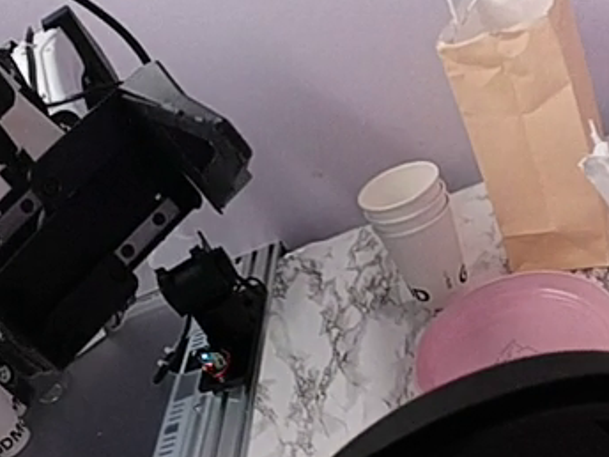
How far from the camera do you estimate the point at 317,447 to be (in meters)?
0.551

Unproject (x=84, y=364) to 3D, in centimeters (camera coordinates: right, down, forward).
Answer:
(-34.8, 21.0, 90.4)

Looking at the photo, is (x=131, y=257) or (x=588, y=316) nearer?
(x=131, y=257)

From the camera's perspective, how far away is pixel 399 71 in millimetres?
835

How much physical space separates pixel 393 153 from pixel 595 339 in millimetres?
465

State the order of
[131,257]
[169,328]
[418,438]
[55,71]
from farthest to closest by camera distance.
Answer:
[169,328]
[55,71]
[131,257]
[418,438]

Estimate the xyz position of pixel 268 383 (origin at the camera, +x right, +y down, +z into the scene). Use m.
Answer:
(-0.041, 0.174, 0.671)

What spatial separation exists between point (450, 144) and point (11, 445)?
0.769m

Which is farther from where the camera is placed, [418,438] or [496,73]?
[496,73]

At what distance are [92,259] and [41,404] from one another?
2.353 feet

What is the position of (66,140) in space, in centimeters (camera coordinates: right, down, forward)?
(-9.6, -3.6, 23.3)

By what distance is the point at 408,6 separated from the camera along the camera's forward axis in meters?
0.791

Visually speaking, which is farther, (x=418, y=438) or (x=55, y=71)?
(x=55, y=71)

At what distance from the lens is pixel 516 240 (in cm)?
61.1

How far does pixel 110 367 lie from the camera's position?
2.805 feet

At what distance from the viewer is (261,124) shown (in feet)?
2.887

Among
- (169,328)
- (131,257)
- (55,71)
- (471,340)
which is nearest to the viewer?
(131,257)

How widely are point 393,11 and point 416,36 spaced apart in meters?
0.047

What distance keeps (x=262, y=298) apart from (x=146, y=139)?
0.589 metres

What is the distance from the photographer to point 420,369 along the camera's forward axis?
0.556m

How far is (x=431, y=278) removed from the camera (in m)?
0.632

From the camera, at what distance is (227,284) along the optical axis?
28.03 inches

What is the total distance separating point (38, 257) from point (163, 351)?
0.609m
